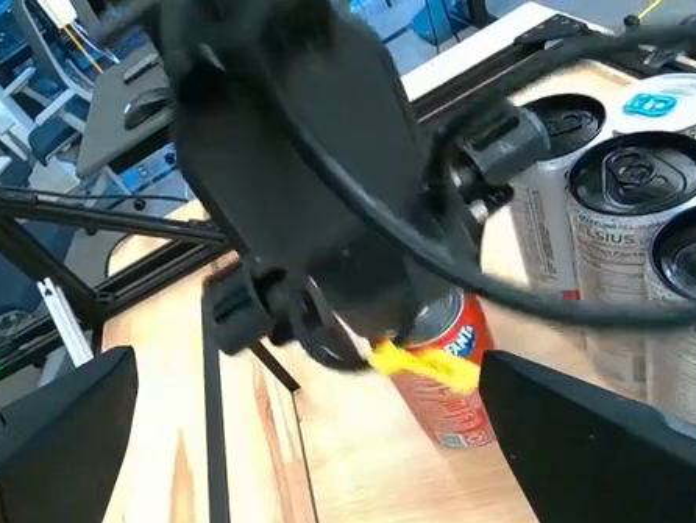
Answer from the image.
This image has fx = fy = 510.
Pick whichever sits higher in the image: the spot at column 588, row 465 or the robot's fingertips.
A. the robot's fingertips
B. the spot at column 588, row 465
A
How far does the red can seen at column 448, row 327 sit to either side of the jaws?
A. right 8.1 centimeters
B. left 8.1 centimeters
A
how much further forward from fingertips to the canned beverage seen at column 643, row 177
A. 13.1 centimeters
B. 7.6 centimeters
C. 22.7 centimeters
A
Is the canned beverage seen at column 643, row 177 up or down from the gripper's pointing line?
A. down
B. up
B
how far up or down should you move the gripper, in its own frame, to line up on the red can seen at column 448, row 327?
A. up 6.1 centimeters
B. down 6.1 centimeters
B
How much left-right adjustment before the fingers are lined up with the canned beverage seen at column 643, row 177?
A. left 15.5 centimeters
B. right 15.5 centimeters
B
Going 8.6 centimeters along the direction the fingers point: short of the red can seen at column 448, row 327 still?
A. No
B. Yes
B
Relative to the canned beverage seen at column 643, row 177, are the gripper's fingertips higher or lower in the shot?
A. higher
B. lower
B
